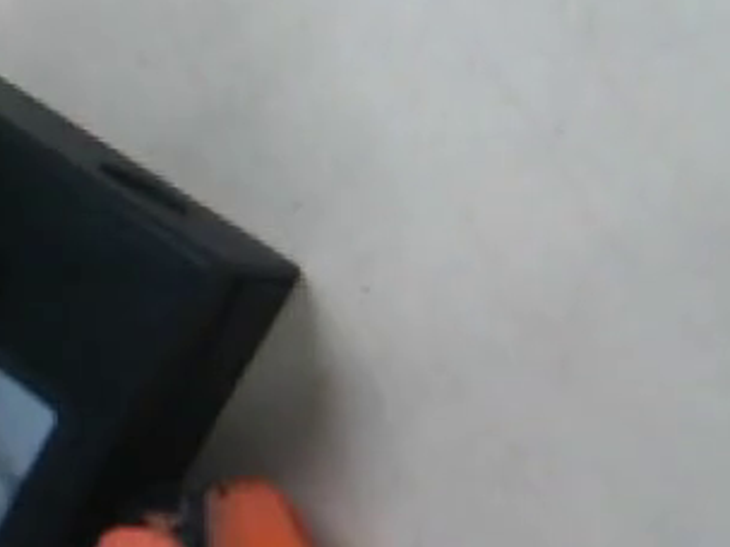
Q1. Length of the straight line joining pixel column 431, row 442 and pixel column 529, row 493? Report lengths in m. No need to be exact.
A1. Approximately 0.01m

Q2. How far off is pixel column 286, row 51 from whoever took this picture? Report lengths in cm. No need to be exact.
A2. Approximately 13cm

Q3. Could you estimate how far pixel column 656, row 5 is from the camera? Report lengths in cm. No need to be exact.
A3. Approximately 12cm

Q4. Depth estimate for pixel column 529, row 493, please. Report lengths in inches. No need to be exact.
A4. Approximately 5in

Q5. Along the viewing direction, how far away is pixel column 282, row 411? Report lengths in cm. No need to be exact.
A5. Approximately 13cm

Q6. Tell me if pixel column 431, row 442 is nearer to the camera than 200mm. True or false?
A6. True

